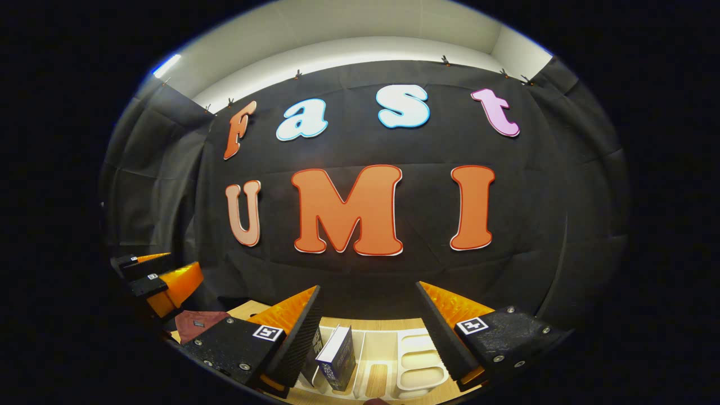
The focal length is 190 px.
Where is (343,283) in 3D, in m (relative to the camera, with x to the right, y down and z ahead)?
(-0.059, 0.291, 0.555)

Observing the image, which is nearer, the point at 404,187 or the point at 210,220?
the point at 404,187

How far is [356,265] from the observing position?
1.746ft

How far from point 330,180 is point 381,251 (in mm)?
280

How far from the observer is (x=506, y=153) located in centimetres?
41.3

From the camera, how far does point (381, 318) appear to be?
57.1cm

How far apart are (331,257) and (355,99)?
0.62m

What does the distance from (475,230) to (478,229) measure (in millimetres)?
14

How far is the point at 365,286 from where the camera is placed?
0.54 metres

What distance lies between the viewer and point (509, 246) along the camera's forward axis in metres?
0.43

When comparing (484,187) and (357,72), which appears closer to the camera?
(484,187)

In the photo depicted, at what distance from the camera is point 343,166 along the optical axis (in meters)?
0.53

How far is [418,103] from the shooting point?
1.594 feet

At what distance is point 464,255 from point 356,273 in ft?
1.12

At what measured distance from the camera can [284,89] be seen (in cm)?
63.9

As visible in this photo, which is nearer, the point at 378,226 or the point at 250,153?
the point at 378,226

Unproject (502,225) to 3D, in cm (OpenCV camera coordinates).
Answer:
(43.0, 6.5, 42.9)

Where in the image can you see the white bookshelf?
[416,363]
